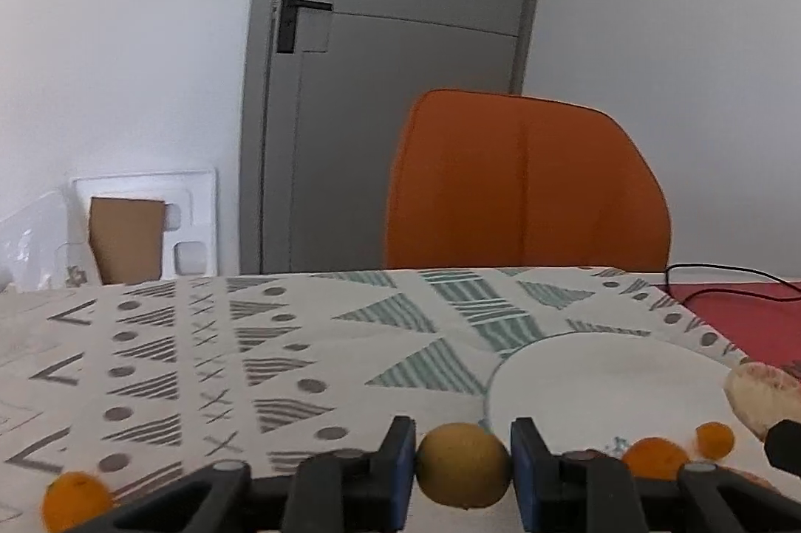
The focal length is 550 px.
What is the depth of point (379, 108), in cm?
159.1
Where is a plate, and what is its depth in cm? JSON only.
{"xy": [605, 392], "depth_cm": 35.6}
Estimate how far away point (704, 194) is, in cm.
108.4
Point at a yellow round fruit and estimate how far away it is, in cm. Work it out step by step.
Pixel: (462, 465)
Edge pixels: (463, 423), (463, 508)
Size in the image = 508 - 423 = 85 px
Actual size ≈ 2.1 cm
Distance from the camera = focal length × actual size / size in the image = 550 × 2.1 / 85 = 13.6 cm
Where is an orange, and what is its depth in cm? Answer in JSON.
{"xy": [658, 458], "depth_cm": 26.2}
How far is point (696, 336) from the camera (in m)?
0.462
